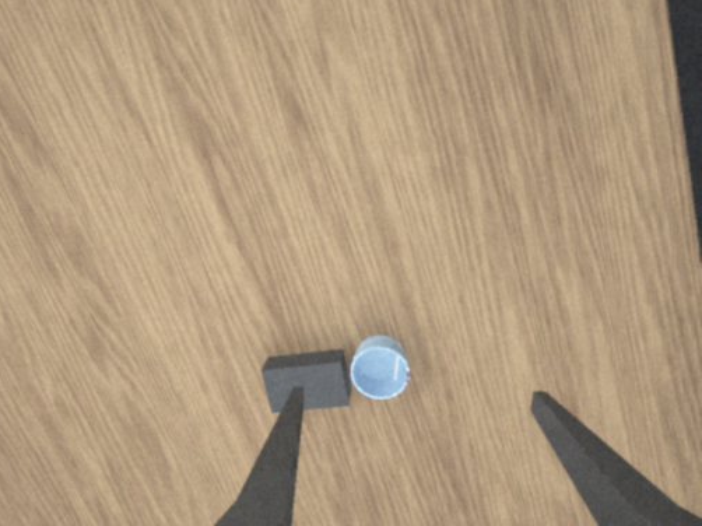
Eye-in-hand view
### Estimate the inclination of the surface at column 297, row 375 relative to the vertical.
roughly 90°

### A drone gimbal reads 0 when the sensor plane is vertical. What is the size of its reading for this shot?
roughly 71°

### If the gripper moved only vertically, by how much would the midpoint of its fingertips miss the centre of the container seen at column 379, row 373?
roughly 6.4 cm

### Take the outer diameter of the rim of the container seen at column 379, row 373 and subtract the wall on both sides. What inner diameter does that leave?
roughly 3.0 cm

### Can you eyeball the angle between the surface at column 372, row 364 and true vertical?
roughly 90°

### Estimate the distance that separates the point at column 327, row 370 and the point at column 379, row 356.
roughly 3.2 cm

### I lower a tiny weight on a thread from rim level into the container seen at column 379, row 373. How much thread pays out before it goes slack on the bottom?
roughly 1.5 cm

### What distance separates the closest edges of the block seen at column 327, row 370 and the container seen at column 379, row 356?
roughly 0.5 cm

